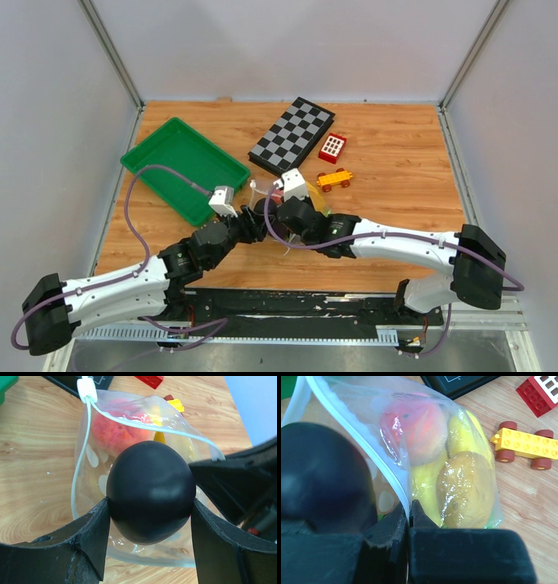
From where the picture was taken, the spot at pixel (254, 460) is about 5 inches away.
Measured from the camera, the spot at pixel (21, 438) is 10 inches away.
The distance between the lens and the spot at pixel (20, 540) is 9 inches.
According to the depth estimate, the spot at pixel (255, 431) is 26 inches from the camera.
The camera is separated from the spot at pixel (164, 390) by 18 inches.
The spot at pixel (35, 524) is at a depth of 9 inches.
